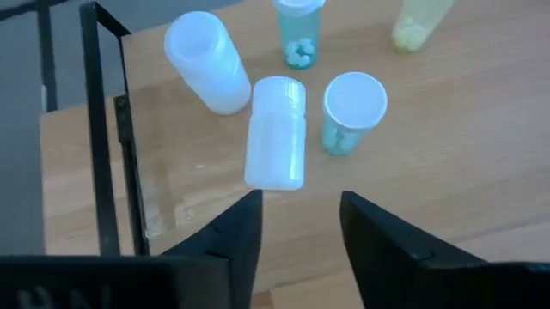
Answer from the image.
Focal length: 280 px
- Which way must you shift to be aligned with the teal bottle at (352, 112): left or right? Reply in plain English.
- Right, as far as I can tell.
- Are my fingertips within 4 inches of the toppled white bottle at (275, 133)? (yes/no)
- Yes.
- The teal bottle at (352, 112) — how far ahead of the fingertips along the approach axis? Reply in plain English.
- 0.8 inches.
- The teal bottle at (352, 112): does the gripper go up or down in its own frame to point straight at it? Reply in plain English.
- Shift up.
